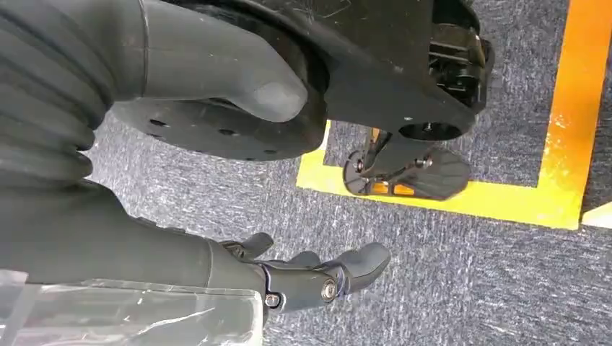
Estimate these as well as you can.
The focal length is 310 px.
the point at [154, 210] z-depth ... 0.942 m.
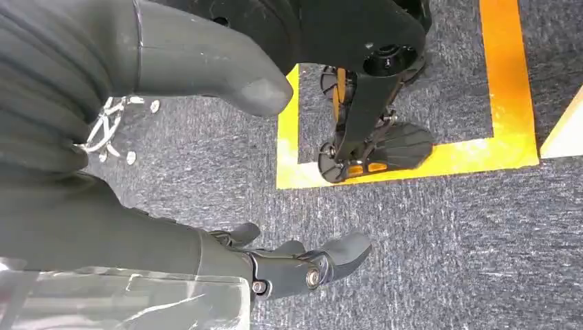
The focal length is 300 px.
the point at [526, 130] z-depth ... 0.481 m.
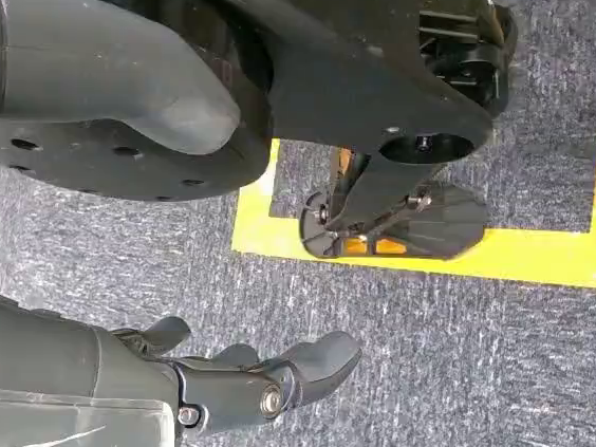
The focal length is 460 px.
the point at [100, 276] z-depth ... 0.799 m.
